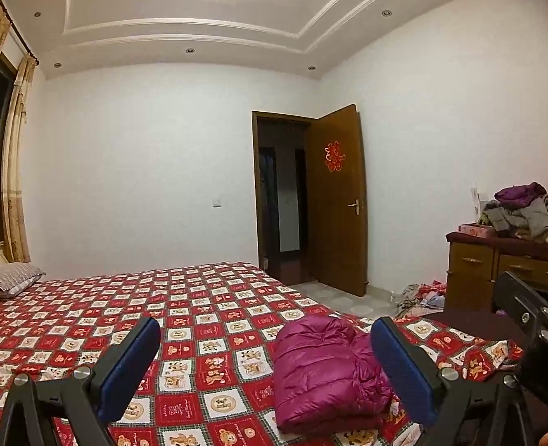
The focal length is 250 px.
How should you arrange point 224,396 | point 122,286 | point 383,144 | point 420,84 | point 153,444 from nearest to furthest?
point 153,444 < point 224,396 < point 122,286 < point 420,84 < point 383,144

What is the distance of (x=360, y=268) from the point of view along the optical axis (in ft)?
8.62

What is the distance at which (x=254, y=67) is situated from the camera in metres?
2.75

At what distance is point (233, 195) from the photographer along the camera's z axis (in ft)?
8.90

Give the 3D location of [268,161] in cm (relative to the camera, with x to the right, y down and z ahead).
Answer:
(-7.3, -88.4, 360.8)

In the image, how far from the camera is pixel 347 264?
9.255ft

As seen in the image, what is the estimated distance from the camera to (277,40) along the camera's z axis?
2.25m

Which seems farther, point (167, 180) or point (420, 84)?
point (167, 180)

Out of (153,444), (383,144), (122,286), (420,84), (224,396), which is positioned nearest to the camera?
(153,444)

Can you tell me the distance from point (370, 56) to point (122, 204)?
115.21 inches

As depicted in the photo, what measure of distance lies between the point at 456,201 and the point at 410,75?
116.5 centimetres

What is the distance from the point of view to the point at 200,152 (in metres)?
2.53

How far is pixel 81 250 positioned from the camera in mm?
1936

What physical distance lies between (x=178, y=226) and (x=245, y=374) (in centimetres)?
214.4

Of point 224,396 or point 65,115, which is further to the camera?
point 65,115

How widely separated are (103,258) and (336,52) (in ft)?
10.88

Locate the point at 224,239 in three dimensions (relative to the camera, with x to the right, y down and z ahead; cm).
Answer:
(-52.5, 17.1, 266.9)

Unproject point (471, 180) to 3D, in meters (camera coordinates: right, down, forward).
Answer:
(1.447, -0.342, 1.435)

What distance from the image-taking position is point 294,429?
1.059 feet

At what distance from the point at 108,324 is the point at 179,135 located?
7.008ft

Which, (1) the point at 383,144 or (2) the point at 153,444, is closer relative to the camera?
(2) the point at 153,444

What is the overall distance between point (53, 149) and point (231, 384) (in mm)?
2662

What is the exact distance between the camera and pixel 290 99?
297.4 cm
